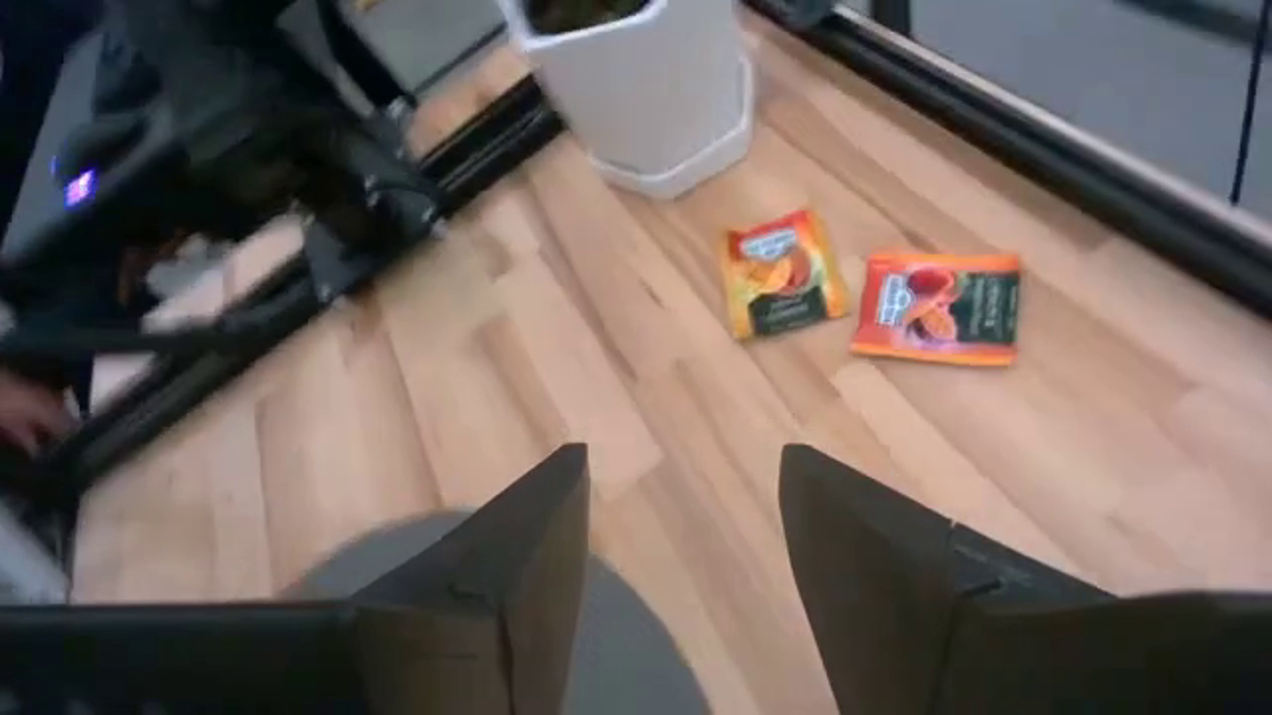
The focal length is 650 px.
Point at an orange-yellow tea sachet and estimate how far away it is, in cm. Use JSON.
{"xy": [784, 281], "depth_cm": 37.9}
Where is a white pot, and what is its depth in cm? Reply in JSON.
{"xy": [642, 76], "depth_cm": 36.6}
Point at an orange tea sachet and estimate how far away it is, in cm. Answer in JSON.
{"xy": [943, 298], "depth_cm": 33.3}
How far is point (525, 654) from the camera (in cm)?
6.4
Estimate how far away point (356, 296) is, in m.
0.549
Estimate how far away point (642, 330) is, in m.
0.409
